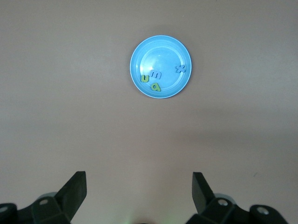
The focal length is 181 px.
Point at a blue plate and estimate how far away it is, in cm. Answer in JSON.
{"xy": [160, 52], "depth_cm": 59.3}
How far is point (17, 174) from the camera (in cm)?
71.3
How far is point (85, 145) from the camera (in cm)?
67.1
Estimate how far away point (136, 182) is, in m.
0.680
